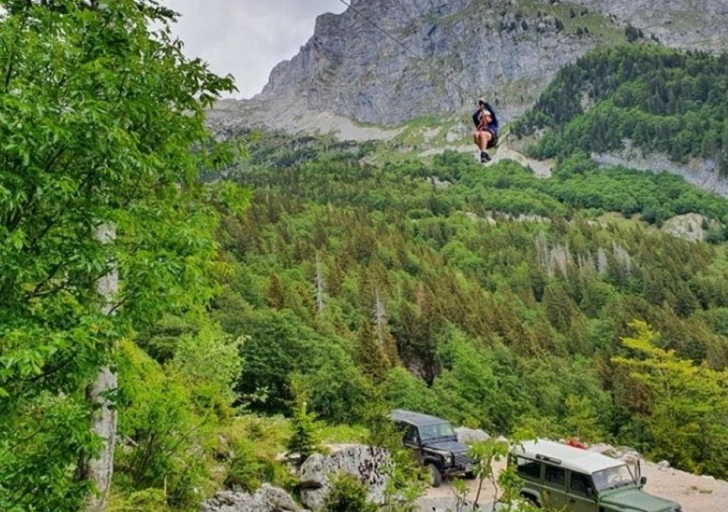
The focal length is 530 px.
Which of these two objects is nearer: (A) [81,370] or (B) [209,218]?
(A) [81,370]

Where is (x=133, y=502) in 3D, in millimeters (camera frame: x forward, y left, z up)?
(8486, 3512, -3794)

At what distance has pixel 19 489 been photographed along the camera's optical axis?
4.41 m

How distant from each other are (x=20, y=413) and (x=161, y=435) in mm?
4722

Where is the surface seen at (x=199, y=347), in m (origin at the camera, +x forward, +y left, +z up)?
(19.06, 5.69, -3.19)

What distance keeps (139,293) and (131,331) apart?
1.28 ft

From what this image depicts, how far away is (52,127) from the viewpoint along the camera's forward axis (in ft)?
13.2

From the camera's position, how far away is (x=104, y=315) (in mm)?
4691

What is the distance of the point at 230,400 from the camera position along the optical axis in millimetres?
16937

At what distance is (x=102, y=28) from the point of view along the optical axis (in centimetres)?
517

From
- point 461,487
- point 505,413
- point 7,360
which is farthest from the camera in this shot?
point 505,413

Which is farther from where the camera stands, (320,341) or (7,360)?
(320,341)

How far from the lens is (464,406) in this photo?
116ft

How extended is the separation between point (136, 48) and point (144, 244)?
1.90 meters

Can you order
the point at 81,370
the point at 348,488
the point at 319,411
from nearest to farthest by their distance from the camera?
the point at 81,370 → the point at 348,488 → the point at 319,411

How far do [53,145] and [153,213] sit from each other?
47.1 inches

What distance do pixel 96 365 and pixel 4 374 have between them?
87 centimetres

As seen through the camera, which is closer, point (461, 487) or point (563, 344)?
point (461, 487)

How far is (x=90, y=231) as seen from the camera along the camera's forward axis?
4711 mm

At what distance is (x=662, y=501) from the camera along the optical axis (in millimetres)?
11392

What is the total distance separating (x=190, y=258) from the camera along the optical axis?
5.00 m

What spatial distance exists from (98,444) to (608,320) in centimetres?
8120

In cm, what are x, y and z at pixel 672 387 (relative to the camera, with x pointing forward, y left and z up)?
(2583, -1558, -668)
